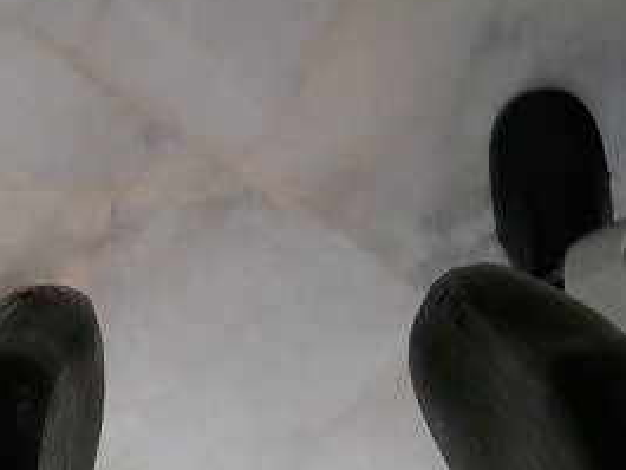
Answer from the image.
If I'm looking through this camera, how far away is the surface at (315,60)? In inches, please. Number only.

26.0

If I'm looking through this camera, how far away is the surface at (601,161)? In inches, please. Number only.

25.3

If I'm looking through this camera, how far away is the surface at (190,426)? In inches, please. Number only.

27.2

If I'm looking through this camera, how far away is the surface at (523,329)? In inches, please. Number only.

3.3

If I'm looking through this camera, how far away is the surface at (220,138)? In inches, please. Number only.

26.3

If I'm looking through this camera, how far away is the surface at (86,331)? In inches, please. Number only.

3.7

